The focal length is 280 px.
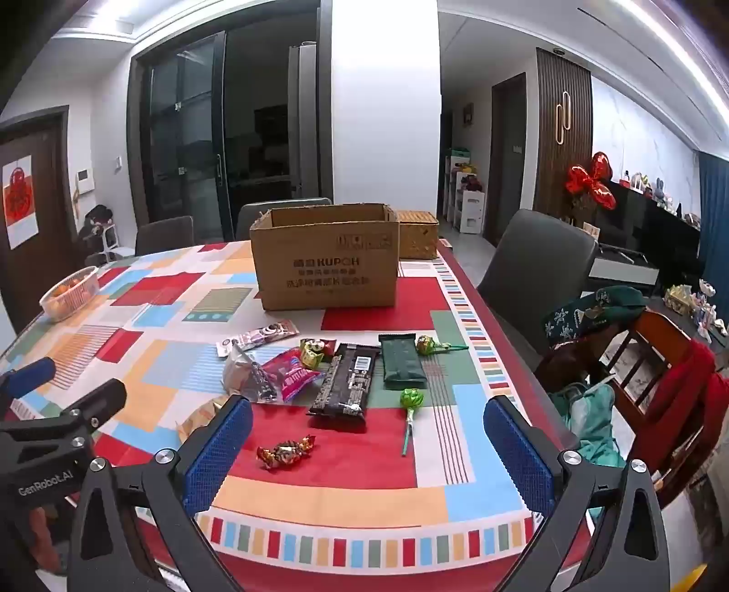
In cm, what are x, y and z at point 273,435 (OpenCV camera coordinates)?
(-10.0, 12.7, 26.1)

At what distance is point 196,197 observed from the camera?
157.2 centimetres

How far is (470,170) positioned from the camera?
11.341ft

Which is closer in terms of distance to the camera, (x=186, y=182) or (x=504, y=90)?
(x=186, y=182)

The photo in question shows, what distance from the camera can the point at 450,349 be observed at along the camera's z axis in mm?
378

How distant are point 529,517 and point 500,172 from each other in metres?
3.79

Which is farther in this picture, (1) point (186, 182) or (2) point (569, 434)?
(1) point (186, 182)

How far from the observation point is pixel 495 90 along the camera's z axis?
2.40 meters

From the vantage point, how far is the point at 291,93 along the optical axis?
133.9 cm

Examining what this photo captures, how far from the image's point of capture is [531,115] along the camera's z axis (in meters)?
1.81

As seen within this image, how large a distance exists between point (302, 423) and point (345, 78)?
1.63 metres

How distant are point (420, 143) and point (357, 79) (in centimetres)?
51.5

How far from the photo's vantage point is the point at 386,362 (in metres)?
0.35

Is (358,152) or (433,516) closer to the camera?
(433,516)

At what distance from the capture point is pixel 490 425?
0.10 metres

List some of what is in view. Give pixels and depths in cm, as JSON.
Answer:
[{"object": "dark bar", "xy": [346, 385], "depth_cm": 30.7}, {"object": "patterned tablecloth", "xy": [346, 497], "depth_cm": 20.4}, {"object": "open box", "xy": [326, 269], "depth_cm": 43.2}]

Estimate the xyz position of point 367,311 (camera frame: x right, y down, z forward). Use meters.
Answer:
(-0.002, -0.003, 0.467)

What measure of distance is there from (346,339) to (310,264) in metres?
0.13
